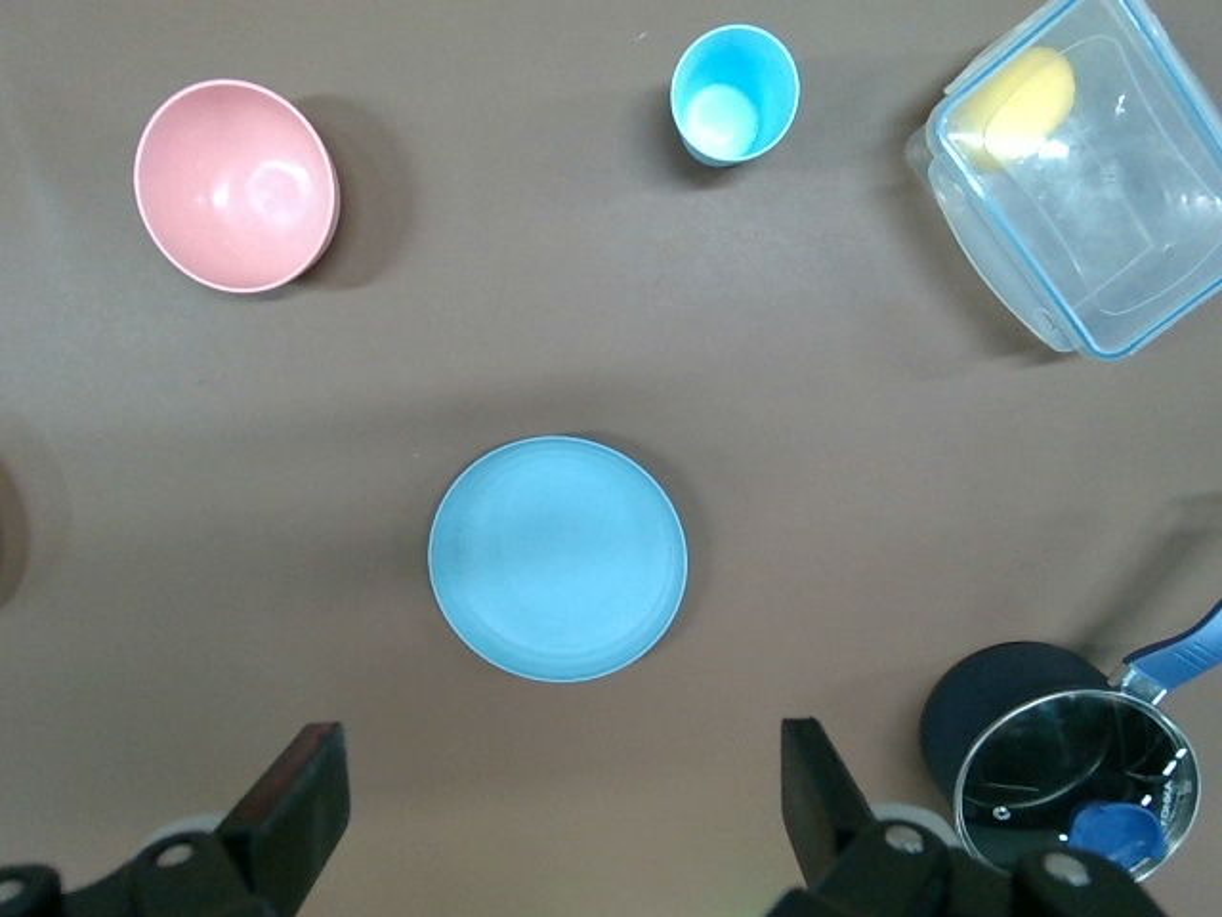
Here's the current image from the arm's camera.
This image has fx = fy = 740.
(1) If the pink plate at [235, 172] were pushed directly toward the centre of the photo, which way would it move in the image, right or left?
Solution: right
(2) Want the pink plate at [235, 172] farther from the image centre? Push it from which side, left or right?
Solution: right
